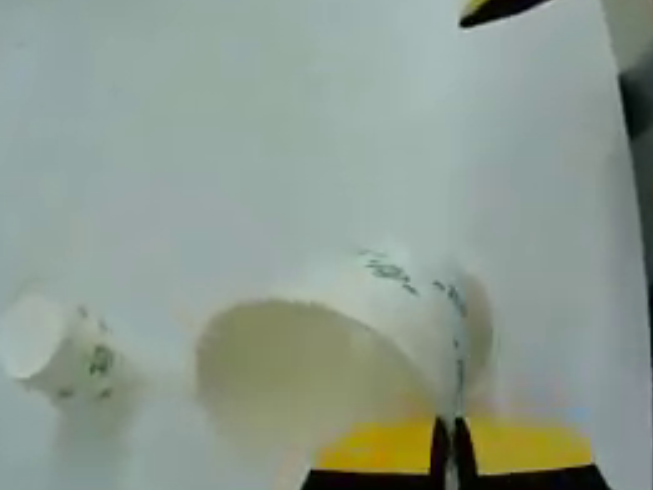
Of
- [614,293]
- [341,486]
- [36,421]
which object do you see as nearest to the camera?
[341,486]

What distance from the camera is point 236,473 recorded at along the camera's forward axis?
282mm

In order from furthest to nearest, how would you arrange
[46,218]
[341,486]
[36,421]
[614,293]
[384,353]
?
[46,218], [36,421], [614,293], [384,353], [341,486]

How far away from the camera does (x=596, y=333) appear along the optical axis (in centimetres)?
27.9

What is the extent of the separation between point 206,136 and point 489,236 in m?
0.218

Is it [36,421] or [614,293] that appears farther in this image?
[36,421]

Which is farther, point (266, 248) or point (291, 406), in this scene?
point (266, 248)

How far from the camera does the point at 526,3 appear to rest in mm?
253

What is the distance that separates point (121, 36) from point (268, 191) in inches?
10.03

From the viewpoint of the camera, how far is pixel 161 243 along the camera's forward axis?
0.355m

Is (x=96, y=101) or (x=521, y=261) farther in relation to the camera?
(x=96, y=101)

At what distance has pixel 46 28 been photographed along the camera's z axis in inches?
19.72

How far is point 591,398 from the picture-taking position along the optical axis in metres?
0.264

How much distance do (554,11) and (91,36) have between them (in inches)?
17.79

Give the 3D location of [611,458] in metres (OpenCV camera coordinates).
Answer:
(0.149, 0.126, 0.247)

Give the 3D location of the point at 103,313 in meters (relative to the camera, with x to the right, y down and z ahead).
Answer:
(-0.154, 0.050, 0.339)

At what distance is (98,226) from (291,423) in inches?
11.99

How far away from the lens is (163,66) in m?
0.433

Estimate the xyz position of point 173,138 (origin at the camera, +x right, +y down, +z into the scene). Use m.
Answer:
(-0.120, -0.078, 0.394)

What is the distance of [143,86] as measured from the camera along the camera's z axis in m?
0.427

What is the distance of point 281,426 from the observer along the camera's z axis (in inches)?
4.66

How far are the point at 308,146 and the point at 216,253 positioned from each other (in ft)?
0.326

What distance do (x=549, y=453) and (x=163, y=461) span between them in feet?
0.866
